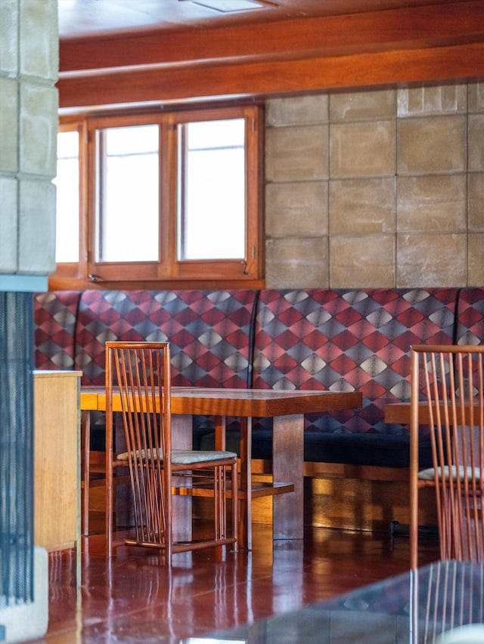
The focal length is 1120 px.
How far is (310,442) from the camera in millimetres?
5879

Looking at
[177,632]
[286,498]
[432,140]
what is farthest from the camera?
[432,140]

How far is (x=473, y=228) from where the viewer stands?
633 centimetres

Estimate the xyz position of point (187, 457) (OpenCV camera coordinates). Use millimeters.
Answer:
(-240, 604, 4953)

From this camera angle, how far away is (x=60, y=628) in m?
3.76

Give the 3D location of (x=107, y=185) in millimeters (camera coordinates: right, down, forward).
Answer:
(-901, -914, 7449)

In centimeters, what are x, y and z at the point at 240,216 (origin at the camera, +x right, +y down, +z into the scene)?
(-1, -66, 700)

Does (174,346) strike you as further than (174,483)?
Yes

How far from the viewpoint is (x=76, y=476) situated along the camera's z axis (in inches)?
169

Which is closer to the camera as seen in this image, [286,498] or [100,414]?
[286,498]

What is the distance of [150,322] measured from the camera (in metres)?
6.88

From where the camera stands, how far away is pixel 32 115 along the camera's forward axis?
12.3ft

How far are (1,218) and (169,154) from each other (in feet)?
12.0

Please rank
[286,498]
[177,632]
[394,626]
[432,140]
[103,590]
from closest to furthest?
[394,626] < [177,632] < [103,590] < [286,498] < [432,140]

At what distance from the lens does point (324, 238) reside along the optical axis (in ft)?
22.1

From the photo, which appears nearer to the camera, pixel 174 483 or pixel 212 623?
pixel 212 623

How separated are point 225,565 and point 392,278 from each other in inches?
91.8

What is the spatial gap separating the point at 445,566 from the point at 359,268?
436 cm

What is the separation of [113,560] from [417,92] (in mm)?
3240

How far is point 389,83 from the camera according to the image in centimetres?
629

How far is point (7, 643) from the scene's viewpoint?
357 cm

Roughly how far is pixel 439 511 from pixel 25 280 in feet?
5.20

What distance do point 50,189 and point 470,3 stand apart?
298cm
